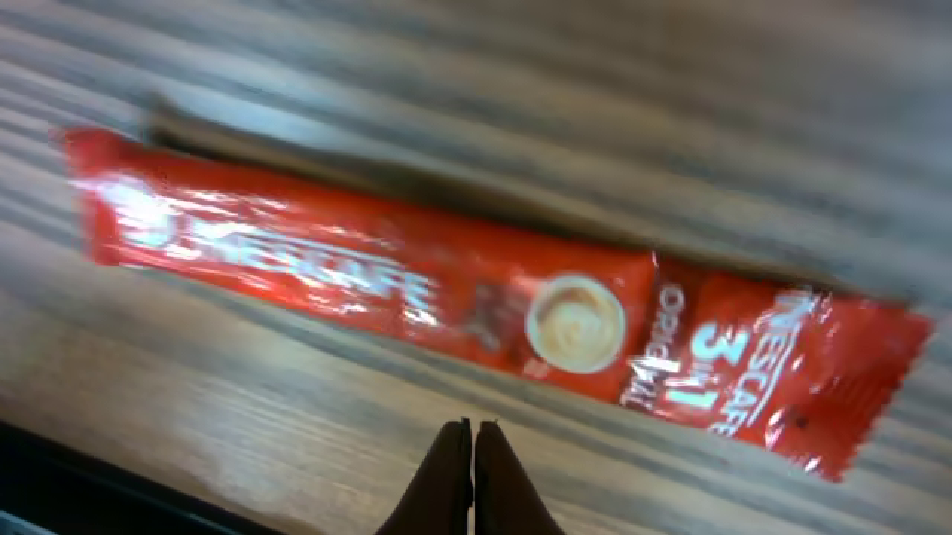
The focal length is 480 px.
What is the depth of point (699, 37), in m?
0.06
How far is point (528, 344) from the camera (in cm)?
8.7
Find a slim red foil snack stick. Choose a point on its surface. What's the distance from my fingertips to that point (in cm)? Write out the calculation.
Where the fingertips would meet: pixel (470, 443), depth ≈ 9.5 cm
Slim red foil snack stick: pixel (765, 363), depth ≈ 7.9 cm
Ahead = object depth − fingertip depth = 7.9 − 9.5 = -1.6 cm
Right of the fingertips ≈ 4.9 cm
Down from the fingertips ≈ -1.9 cm
Total distance = √(ahead² + right² + down²) = √((-1.6)² + 4.9² + (-1.9)²) = 5.5 cm
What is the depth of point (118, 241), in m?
0.10
